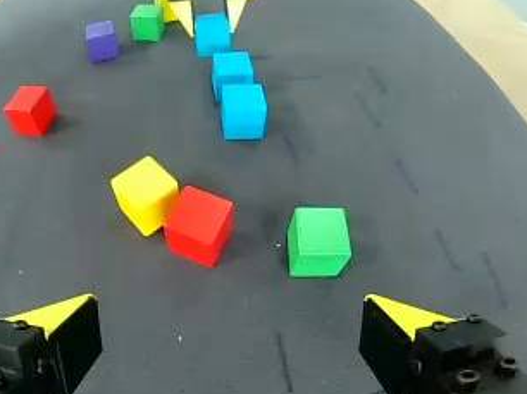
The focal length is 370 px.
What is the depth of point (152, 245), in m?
0.216
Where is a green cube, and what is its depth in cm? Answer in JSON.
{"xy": [319, 241], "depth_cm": 19.0}
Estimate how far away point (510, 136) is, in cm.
30.2
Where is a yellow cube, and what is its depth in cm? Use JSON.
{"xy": [147, 193], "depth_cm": 20.2}
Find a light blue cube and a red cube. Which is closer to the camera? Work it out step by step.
Light blue cube: pixel (241, 100), depth ≈ 25.8 cm
Red cube: pixel (200, 221), depth ≈ 19.5 cm
Depths: 19.5 < 25.8
Answer: red cube
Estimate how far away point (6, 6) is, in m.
0.440
